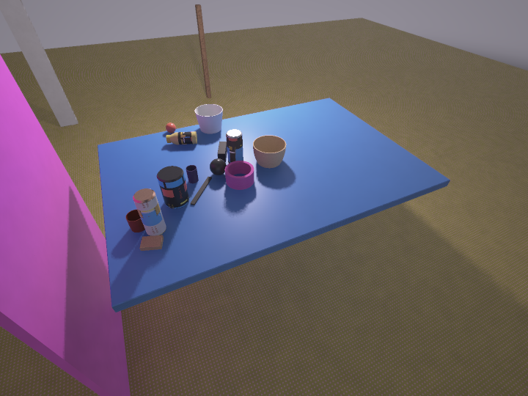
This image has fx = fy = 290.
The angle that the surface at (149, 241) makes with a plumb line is 90 degrees.
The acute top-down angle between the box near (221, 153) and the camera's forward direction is 2 degrees.
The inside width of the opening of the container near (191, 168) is 0.03 m.
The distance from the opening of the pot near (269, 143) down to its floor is 0.07 m.
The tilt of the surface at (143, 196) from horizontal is 2 degrees.
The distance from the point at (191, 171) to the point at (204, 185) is 0.06 m.
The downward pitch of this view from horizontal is 43 degrees.
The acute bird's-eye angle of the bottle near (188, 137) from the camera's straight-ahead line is 83 degrees.
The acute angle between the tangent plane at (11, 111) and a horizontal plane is 90 degrees.
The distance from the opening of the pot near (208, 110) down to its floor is 0.08 m.
